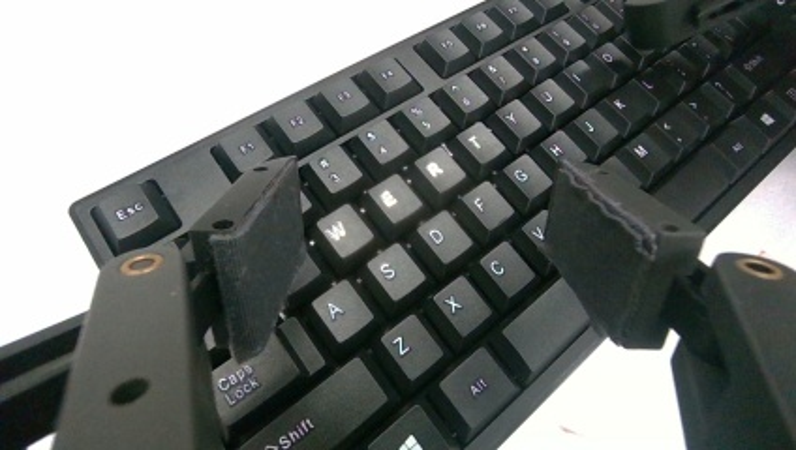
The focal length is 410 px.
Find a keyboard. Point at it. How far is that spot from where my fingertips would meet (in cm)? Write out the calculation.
Where the fingertips would meet: at (416, 207), depth ~ 10.8 cm
Keyboard: at (434, 332), depth ~ 11.6 cm
Forward = object depth - fingertip depth = 11.6 - 10.8 = 0.8 cm
Right of the fingertips ~ 0.6 cm
Down from the fingertips ~ 3.5 cm
Distance = sqrt(forward**2 + right**2 + down**2) = sqrt(0.8**2 + 0.6**2 + 3.5**2) = 3.6 cm
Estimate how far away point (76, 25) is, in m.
0.163
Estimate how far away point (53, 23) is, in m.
0.162
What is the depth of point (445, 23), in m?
0.163
